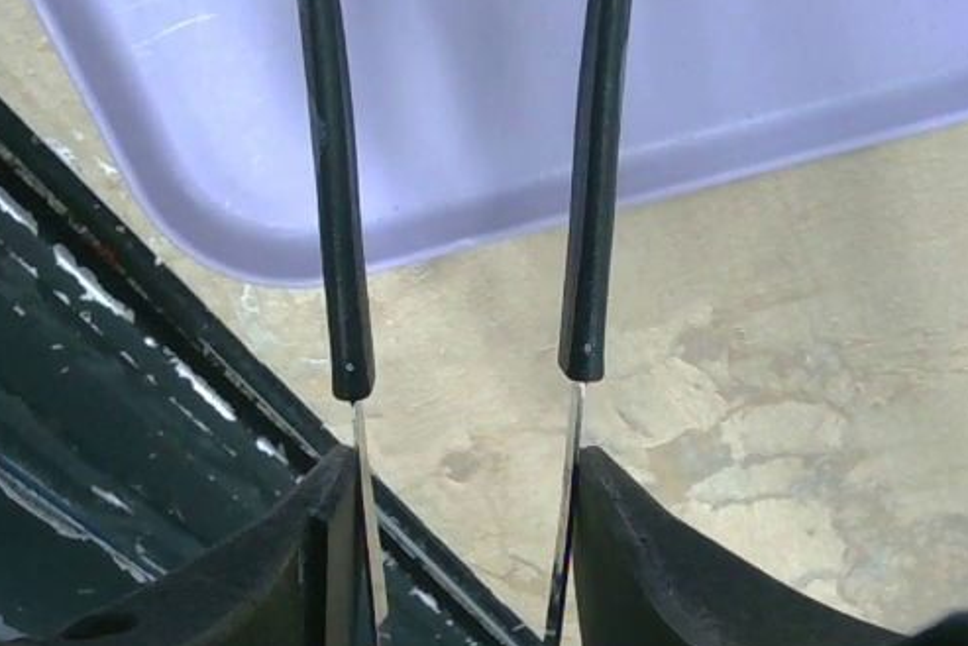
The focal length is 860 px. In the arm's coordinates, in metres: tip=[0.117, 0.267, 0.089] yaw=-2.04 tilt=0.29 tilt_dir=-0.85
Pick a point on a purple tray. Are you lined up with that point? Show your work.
Purple tray: pixel (857, 14)
Spot straight below the gripper: (439, 273)
Error right in the image ≈ 0.095 m
Error up in the image ≈ 0.054 m
Image right, in the arm's axes = (cos(yaw), sin(yaw)) = (cos(-2.04), sin(-2.04)) = (-0.452, -0.892)
Image up, in the arm's axes = (-sin(yaw), cos(yaw)) = (0.892, -0.452)
Move = error right × image right + error up × image up = 0.095 × (-0.452, -0.892) + 0.054 × (0.892, -0.452) = (0.005, -0.109) m
Goal = tip + move = (0.117, 0.267) + (0.005, -0.109) = (0.122, 0.158) m
Length of the move = √(0.005² + (-0.109)²) = 0.109 m
Lined up (within 0.02 m)? 0.109 ≥ 0.02, so no
